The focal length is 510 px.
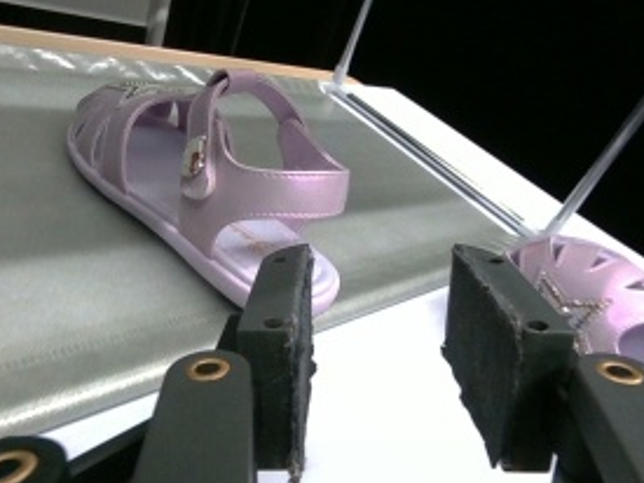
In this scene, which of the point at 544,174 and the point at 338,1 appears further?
the point at 338,1

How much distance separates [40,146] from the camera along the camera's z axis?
10.12 inches

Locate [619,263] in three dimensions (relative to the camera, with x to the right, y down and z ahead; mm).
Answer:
(135, 10, 224)

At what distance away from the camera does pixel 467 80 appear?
134.7 centimetres

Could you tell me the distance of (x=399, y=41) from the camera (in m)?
1.495

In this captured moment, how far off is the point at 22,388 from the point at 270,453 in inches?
4.34

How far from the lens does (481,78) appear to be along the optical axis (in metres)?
1.320

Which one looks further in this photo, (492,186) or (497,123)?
(497,123)

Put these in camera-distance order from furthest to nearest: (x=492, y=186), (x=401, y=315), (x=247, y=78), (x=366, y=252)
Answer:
(x=492, y=186), (x=366, y=252), (x=401, y=315), (x=247, y=78)

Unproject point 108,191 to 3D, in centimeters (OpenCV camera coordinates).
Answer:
(-9.6, -2.3, 23.3)

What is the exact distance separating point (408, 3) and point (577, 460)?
1.569 m

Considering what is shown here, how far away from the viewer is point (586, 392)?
0.209 feet

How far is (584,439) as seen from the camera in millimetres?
62

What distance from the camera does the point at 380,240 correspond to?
0.993ft

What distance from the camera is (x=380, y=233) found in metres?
0.310

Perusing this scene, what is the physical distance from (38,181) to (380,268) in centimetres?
17.1

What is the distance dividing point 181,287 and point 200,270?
0.012 metres

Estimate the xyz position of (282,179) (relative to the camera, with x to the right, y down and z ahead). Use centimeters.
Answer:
(-1.4, -2.2, 18.5)

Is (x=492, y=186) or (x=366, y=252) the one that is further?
(x=492, y=186)

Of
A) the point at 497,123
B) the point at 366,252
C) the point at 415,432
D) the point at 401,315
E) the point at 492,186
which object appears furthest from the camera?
the point at 497,123

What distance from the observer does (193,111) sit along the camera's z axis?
20.4 cm

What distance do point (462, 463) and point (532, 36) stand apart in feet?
4.108

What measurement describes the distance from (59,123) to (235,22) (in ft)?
5.430
